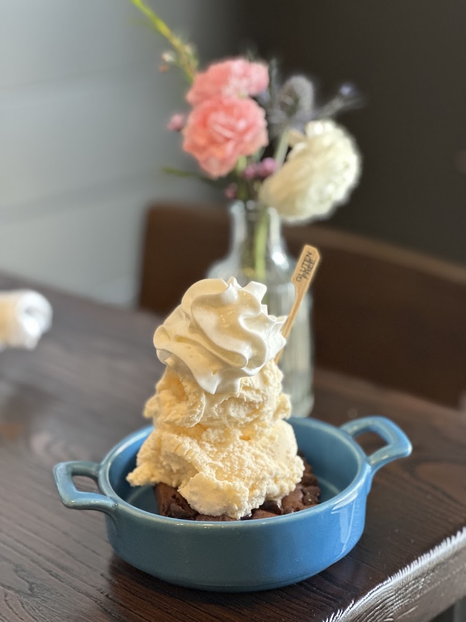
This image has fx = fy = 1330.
**Work out which of the whipped cream swirl at (219, 334) and the clear glass bottle vase at (279, 296) is closer to the camera.**
The whipped cream swirl

**What is the Euclidean distance between the dessert bowl at (240, 538) and the wooden pick at (300, 285)? No need to be exact. Spell it out.**
One hundred sixty millimetres

**Distance, the vanilla ice cream scoop at (220, 405) to the whipped cream swirl at (219, 334)? No need to be exact. Spell it out.**
Thirty-eight millimetres

**How far apart, point to point, are the clear glass bottle vase at (279, 296) and the chocolate brownie at (265, 510)? No need to be exact. Spell it out.**
Two hundred eleven millimetres

**In this photo, does the wooden pick at (300, 285) lie less than 500 millimetres from the point the shot was taken from? Answer yes or no.**
No

